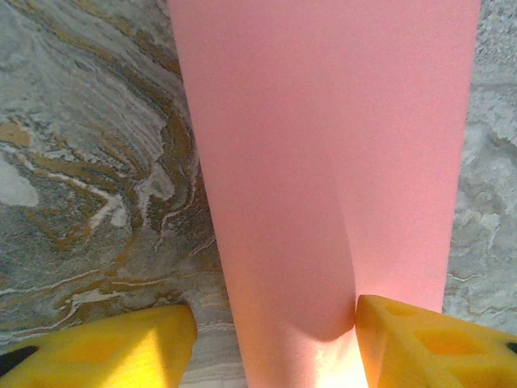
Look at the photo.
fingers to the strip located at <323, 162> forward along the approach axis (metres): 0.012
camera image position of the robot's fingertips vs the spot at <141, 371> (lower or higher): higher
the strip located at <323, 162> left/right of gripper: right
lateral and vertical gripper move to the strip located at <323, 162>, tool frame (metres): 0.015 to the right; 0.043 up
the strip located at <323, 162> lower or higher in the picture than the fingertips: higher
